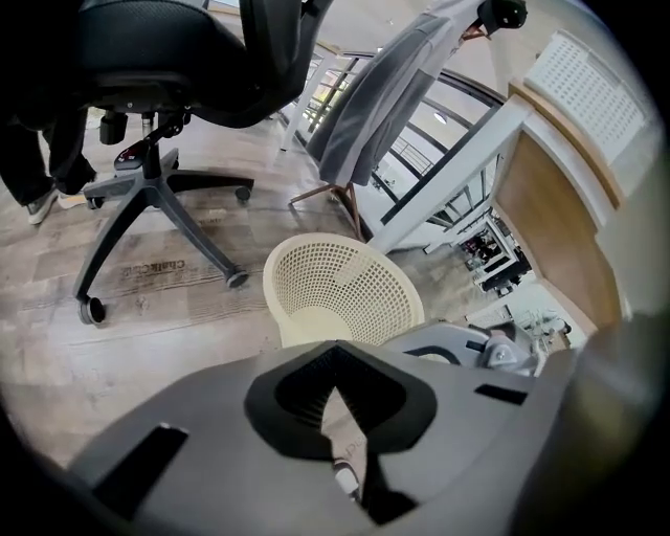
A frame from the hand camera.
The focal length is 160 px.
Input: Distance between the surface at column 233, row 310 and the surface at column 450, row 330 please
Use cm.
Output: ~45.6 cm
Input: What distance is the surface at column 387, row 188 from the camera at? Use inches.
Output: ~32.5 in
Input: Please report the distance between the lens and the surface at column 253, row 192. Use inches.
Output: ~25.0 in
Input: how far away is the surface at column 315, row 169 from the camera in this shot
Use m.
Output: ~1.085 m
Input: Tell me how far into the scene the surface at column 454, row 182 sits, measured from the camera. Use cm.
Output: ~26.2 cm
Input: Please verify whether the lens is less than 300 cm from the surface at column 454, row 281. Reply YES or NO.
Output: YES
